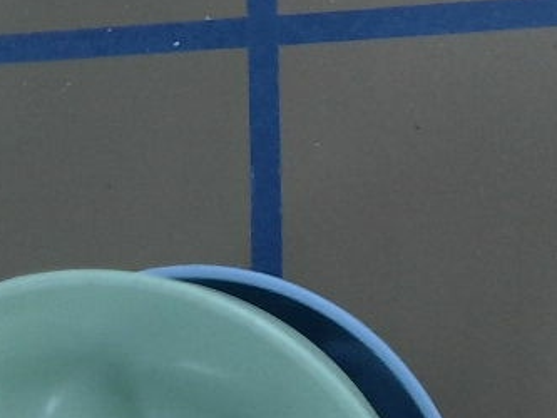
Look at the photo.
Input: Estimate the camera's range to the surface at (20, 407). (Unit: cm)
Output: ~20.3 centimetres
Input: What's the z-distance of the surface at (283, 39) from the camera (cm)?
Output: ~25.1 centimetres
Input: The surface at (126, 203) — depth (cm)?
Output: ~25.9 centimetres
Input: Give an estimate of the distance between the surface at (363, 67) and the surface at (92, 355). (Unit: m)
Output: ~0.118 metres
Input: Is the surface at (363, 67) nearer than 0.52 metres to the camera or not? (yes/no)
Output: yes
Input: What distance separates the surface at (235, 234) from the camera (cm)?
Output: ~25.0 centimetres
